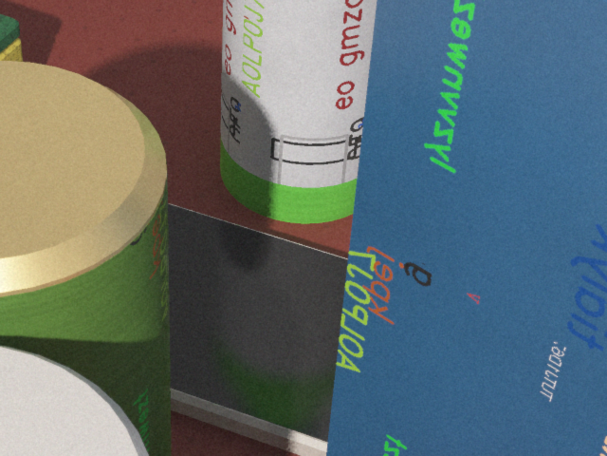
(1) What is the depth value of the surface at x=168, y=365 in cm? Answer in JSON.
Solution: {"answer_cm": 28.5}
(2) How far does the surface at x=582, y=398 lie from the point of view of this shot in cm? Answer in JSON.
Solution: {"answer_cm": 24.4}
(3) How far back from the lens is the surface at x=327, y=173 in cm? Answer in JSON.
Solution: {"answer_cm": 40.7}
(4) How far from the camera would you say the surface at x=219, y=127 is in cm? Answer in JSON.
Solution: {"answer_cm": 45.3}
